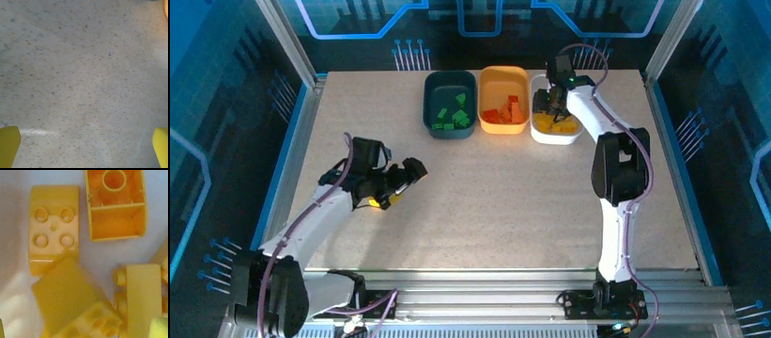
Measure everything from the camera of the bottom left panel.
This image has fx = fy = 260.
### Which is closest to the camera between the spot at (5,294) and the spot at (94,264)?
The spot at (5,294)

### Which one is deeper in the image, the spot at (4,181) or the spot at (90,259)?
The spot at (90,259)

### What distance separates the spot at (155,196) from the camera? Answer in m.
~0.183 metres

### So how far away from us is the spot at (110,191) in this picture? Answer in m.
~0.141 metres

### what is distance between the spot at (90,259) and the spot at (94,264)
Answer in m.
~0.005 metres

